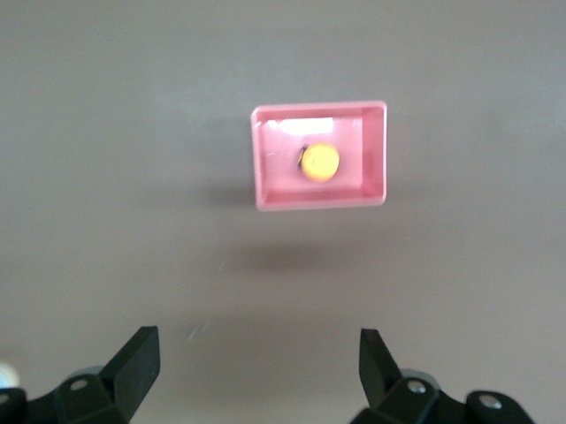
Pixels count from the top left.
### so is the yellow button left of the tool tip or what
no

### camera view, up or down, to get the fingers pointed at the yellow button
up

### how far in front of the tool tip is the yellow button, along the approach
[m]
0.205 meters

